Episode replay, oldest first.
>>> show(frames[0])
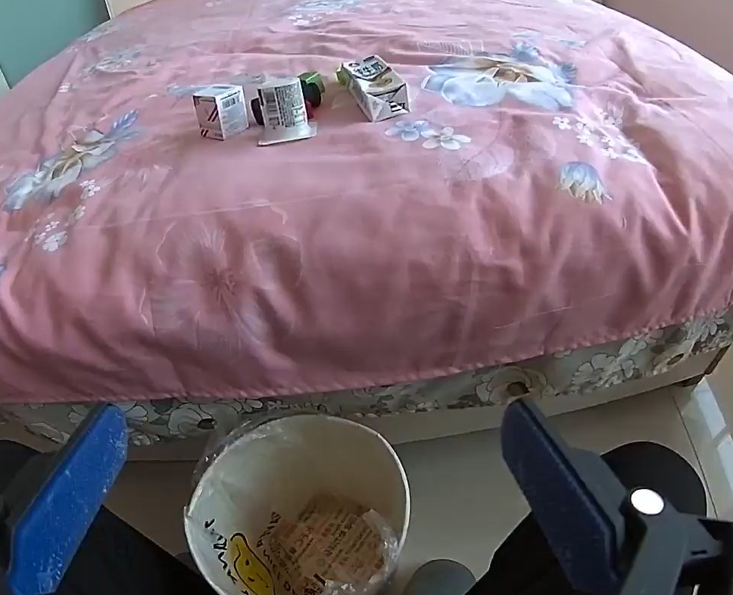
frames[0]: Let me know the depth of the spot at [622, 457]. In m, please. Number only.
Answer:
0.296
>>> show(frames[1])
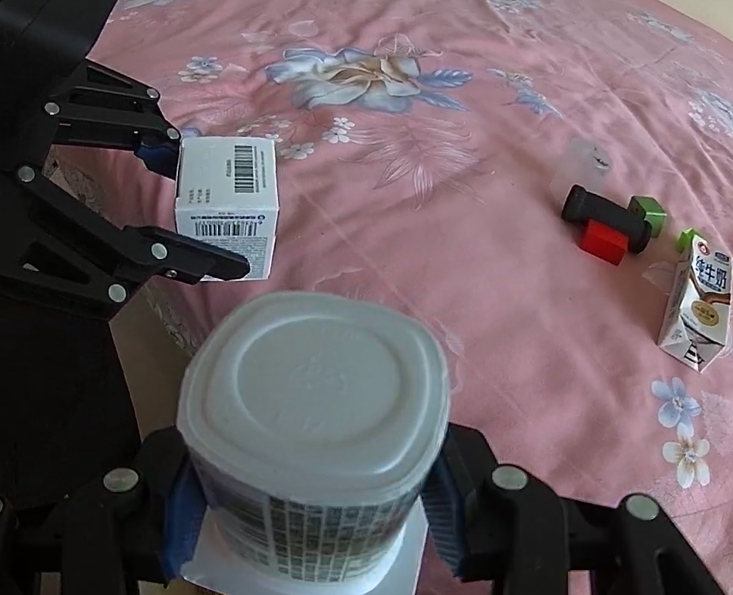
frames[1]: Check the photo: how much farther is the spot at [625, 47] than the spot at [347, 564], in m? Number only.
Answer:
0.733
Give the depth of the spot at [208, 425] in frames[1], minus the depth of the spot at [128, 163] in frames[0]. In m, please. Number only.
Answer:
-0.424
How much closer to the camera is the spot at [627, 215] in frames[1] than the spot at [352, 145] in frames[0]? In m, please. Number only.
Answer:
0.079
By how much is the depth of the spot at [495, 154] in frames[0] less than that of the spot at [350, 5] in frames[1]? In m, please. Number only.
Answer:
0.299
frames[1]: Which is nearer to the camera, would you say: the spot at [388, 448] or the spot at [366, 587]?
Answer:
spot at [388, 448]
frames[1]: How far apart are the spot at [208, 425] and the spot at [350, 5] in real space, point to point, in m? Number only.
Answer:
0.839
